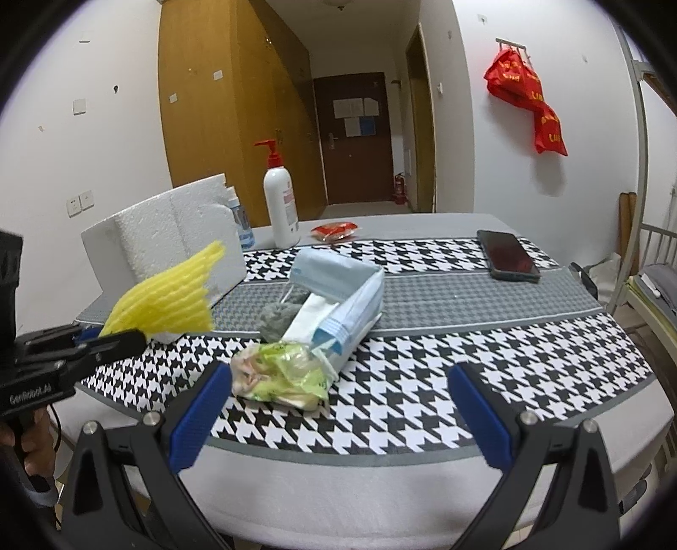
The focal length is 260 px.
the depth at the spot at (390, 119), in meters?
Estimated at 3.135 meters.

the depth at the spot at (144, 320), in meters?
Estimated at 0.133 meters.

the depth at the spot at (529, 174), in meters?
Estimated at 1.043 meters.

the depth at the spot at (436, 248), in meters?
Estimated at 0.398 meters.

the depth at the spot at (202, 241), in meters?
Estimated at 0.285 meters.

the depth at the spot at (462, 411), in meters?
Estimated at 0.089 meters.

